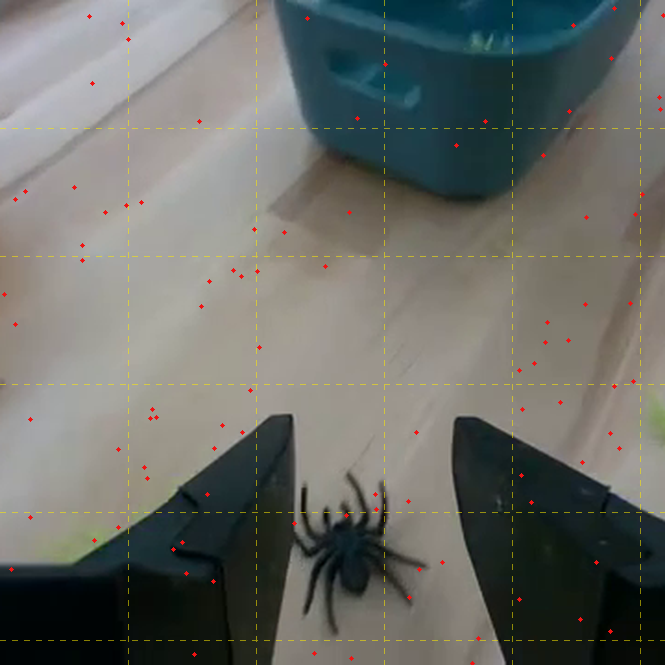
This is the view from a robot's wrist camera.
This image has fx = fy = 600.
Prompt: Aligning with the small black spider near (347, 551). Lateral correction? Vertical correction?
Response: 0.004 metres left, 0.037 metres down

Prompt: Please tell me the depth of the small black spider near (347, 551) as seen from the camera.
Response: roughly 0.136 metres

